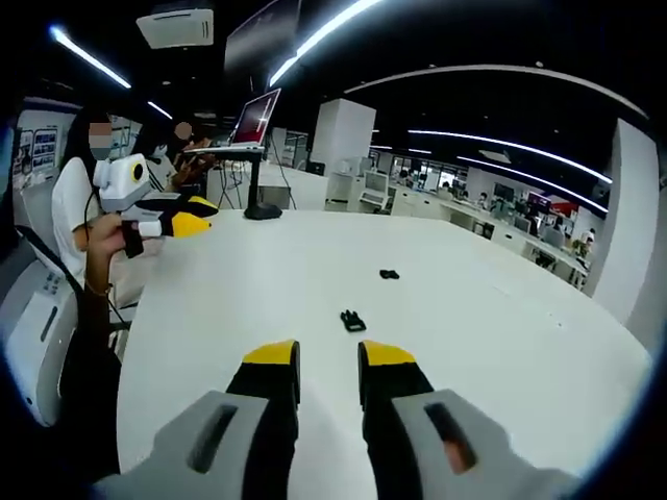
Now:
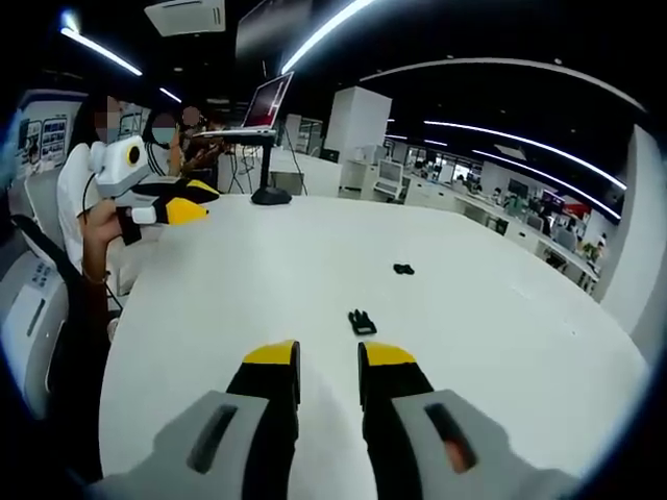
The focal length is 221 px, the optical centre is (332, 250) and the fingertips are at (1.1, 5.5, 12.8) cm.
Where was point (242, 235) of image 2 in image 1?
[239, 248]
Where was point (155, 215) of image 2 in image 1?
[161, 228]
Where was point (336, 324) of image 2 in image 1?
[330, 325]
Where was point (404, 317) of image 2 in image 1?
[392, 316]
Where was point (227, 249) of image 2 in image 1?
[228, 261]
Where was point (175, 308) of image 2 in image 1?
[183, 316]
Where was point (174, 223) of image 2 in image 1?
[179, 236]
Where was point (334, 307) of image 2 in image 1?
[327, 310]
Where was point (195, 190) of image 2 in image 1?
[196, 205]
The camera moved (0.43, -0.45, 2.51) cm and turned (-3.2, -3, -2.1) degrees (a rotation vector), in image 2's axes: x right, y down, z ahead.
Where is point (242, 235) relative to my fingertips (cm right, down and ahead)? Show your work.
In image 1: (239, 248)
Lens distortion: too large to triangulate
Depth by eye ≈ 32.7 cm
Right of the camera ≈ -14.3 cm
Down from the camera ≈ -2.3 cm
Offset = (right, down, depth) - fingertips = (-14.3, -2.3, 32.7) - (1.1, 5.5, 12.8) = (-15.4, -7.8, 19.9) cm
Between the fingers? no
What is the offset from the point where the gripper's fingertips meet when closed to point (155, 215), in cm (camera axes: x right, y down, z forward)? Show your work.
In image 1: (161, 228)
Lens distortion: too large to triangulate
Depth by eye ≈ 19.7 cm
Right of the camera ≈ -21.0 cm
Down from the camera ≈ -4.2 cm
Offset = (right, down, depth) - fingertips = (-21.0, -4.2, 19.7) - (1.1, 5.5, 12.8) = (-22.1, -9.7, 6.9) cm
Between the fingers? no
